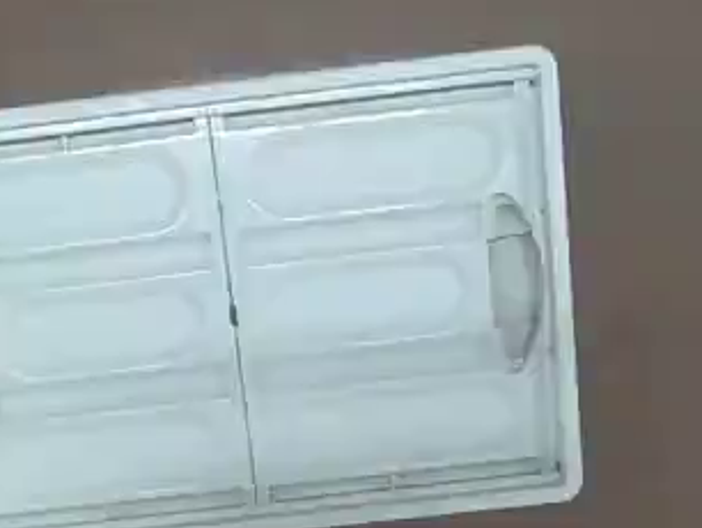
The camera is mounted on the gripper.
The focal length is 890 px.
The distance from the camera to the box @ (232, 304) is five hundred forty-eight millimetres.
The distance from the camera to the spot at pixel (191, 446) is five hundred fifty-one millimetres.
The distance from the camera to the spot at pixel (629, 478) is five hundred eighty-one millimetres.
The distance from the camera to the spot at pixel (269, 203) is five hundred forty-six millimetres.
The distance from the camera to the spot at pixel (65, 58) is five hundred forty-five millimetres.
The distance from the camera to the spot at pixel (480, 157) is five hundred fifty-three millimetres.
